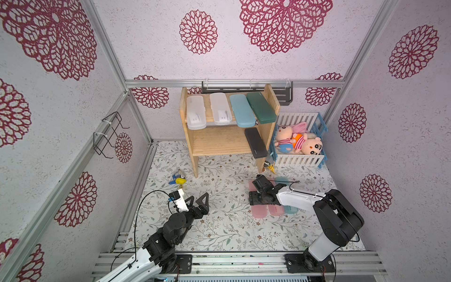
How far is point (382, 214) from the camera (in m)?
0.755
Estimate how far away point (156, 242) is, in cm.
58.2
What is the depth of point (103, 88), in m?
0.799
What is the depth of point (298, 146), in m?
1.067
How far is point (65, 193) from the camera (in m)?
0.583
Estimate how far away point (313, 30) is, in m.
0.783
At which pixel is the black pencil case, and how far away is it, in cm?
(257, 147), 89.0 cm
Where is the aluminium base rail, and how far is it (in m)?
(204, 264), 0.765 m
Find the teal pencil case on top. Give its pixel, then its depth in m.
(244, 115), 0.708 m
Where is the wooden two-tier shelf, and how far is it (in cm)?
(269, 93), 78.5 cm
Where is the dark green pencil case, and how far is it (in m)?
(264, 114), 0.720 m
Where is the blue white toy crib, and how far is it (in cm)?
(316, 125), 117.8 cm
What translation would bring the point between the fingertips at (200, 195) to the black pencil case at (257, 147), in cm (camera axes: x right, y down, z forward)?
27.2, -22.0, 12.0
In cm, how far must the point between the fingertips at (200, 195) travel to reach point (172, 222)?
21.6
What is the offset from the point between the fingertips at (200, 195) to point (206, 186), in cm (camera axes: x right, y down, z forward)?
-0.3, 0.1, 23.7
